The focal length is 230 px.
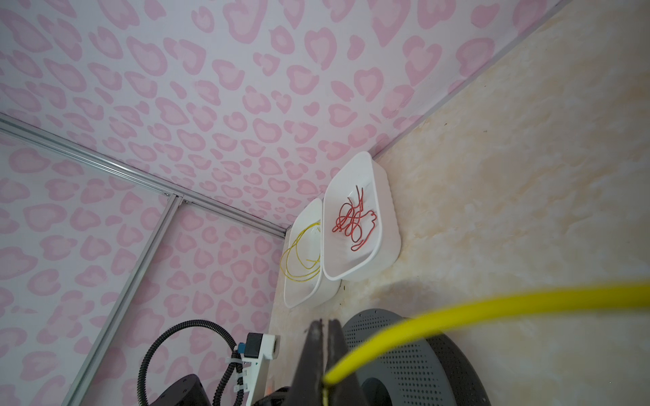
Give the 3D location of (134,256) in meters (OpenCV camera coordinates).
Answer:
(-0.551, 0.143, 0.662)

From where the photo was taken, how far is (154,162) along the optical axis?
27.62 inches

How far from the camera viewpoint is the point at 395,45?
0.40 meters

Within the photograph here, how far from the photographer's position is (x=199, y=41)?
43.1 centimetres

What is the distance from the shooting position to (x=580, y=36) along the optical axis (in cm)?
28.2

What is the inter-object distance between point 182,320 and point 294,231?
413mm

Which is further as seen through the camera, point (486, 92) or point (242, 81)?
point (242, 81)

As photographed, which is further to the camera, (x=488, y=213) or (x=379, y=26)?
(x=379, y=26)

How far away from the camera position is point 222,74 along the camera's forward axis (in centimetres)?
47.4

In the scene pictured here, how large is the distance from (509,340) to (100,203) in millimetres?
958

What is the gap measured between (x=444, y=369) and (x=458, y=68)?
1.481ft

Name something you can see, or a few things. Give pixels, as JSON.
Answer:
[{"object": "yellow cable", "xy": [493, 302]}]

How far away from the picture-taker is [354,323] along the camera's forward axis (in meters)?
0.33

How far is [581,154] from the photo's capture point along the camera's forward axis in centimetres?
24.0

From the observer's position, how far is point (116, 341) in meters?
0.58

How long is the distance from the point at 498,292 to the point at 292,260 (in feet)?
1.50

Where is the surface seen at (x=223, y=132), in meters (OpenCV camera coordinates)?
(-0.257, -0.175, 0.589)

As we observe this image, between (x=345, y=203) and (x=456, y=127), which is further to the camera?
(x=345, y=203)
